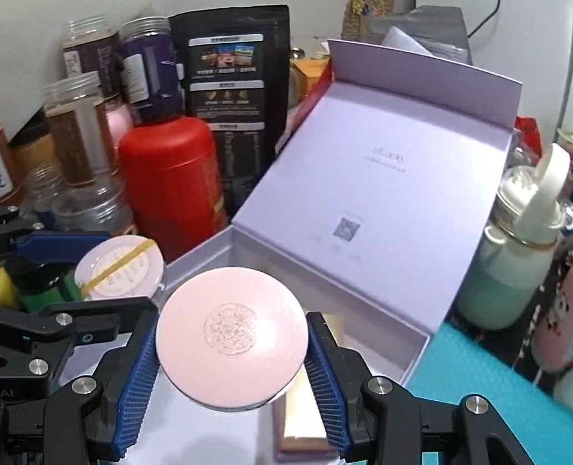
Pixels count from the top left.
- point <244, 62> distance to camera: 34.3 cm
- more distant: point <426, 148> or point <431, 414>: point <426, 148>
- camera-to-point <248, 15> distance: 32.1 cm
